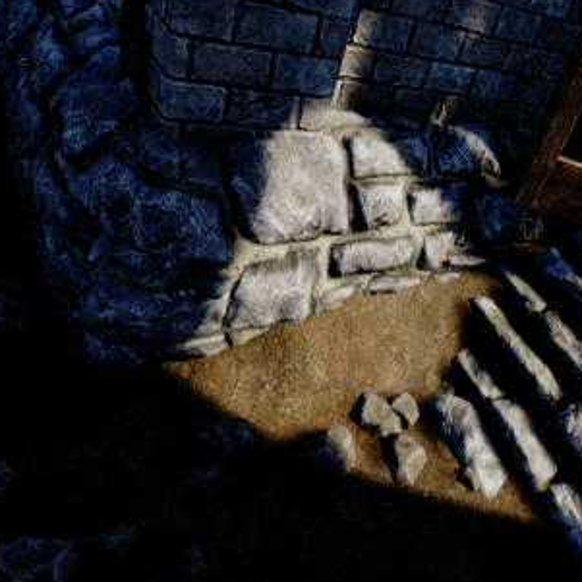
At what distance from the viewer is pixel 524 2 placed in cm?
358

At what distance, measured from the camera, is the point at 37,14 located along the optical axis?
4395 millimetres

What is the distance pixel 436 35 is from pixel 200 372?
2.28 metres

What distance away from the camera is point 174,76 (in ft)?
9.22

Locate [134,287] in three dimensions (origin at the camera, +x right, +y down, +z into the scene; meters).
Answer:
(-0.68, -0.01, 3.02)

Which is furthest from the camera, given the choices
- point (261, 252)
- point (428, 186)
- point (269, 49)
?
point (428, 186)

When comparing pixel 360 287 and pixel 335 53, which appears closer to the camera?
pixel 335 53

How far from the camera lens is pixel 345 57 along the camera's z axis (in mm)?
3372

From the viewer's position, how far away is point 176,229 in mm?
2999

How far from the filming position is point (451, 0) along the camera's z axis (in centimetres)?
339

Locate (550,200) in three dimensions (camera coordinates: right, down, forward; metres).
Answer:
(1.59, -0.56, 3.60)

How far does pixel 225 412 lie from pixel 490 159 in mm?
2323

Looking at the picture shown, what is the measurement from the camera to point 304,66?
9.83 feet

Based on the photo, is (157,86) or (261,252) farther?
(261,252)

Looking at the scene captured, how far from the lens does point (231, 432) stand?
302 centimetres

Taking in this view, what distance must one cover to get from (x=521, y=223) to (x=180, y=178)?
2.33 m

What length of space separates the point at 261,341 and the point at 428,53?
6.24ft

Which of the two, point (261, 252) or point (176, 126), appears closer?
point (176, 126)

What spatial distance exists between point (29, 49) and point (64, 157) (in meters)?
1.24

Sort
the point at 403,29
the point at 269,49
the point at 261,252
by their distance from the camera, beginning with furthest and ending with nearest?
the point at 403,29 > the point at 261,252 > the point at 269,49

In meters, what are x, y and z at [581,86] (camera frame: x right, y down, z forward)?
(1.58, -1.12, 3.19)

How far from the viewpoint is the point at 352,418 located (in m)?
3.34

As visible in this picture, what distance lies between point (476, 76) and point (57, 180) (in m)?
2.47
